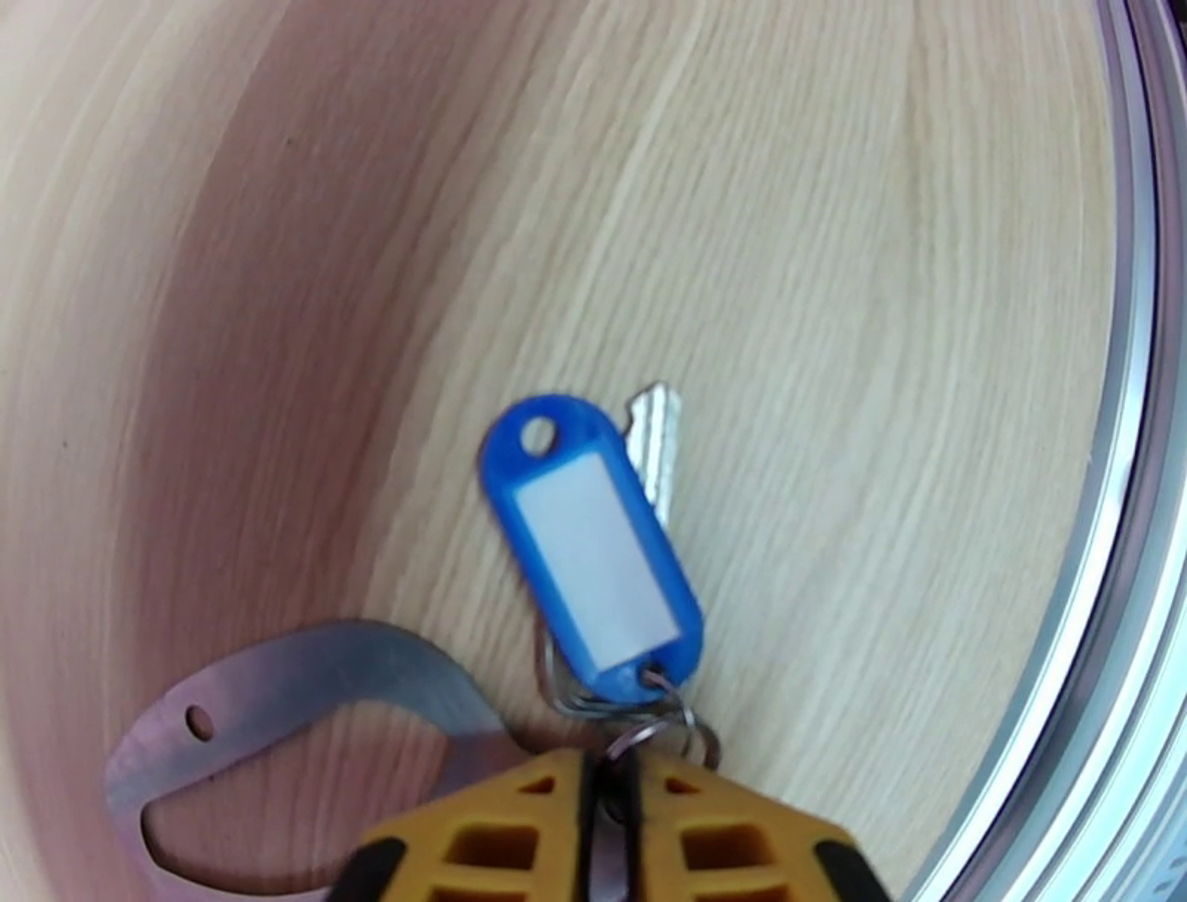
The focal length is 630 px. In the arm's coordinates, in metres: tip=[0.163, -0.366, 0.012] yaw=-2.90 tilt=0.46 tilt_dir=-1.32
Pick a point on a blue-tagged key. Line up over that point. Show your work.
Blue-tagged key: pixel (595, 555)
Going straight down, the gripper lands at: (622, 752)
Gap right in the image ≈ -0.004 m
Gap up in the image ≈ 0.035 m
Image right, in the arm's axes = (cos(yaw), sin(yaw)) = (cos(-2.90), sin(-2.90)) = (-0.971, -0.239)
Image up, in the arm's axes = (-sin(yaw), cos(yaw)) = (0.239, -0.971)
Move = gap right * image right + gap up * image up = -0.004 * (-0.971, -0.239) + 0.035 * (0.239, -0.971) = (0.012, -0.033) m
Target = tip + move = (0.163, -0.366) + (0.012, -0.033) = (0.175, -0.399) m
Length of the move = sqrt(0.012^2 + (-0.033)^2) = 0.035 m
Lined up before moving (within 0.02 m)? 0.035 >= 0.02, so no
